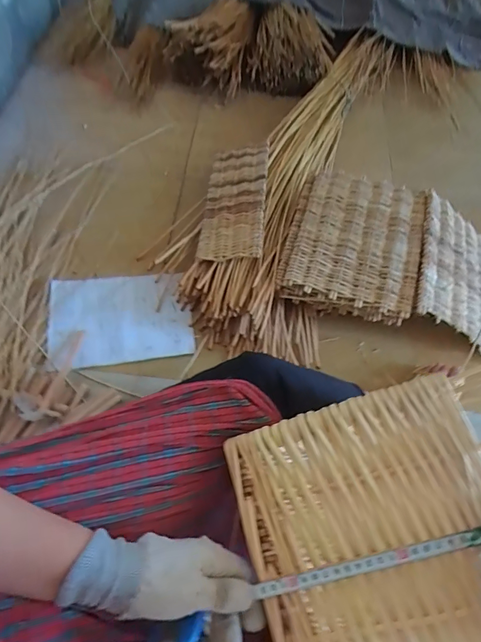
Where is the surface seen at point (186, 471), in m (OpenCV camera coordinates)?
(-0.058, 0.161, 0.427)

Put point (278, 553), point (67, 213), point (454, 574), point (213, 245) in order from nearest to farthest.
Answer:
point (454, 574)
point (278, 553)
point (213, 245)
point (67, 213)

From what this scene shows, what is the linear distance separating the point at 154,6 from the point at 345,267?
118.9 centimetres

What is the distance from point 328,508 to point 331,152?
997 millimetres

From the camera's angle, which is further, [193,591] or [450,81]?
[450,81]

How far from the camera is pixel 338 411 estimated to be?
39.0 cm

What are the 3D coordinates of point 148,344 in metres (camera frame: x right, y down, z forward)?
(-0.206, 0.053, 0.892)

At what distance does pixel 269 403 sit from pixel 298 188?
73.2 cm

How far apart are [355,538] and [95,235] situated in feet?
3.03

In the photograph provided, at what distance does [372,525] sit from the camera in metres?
0.36

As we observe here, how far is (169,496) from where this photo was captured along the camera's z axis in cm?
41.5

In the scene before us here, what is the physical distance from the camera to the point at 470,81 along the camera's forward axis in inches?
49.30

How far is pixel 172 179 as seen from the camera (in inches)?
44.15

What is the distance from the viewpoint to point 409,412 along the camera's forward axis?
36.8cm

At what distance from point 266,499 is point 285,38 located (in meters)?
1.31

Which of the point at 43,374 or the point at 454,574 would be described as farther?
the point at 43,374

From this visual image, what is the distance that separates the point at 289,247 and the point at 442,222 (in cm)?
34.8

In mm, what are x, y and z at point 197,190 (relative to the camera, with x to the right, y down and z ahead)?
(-121, -364, 1119)

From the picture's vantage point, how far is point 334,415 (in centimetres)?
39.0

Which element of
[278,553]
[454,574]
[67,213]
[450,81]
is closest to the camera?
[454,574]

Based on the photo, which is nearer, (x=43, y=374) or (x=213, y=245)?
(x=43, y=374)

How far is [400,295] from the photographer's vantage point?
80.9 cm

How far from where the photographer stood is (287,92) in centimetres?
127.5
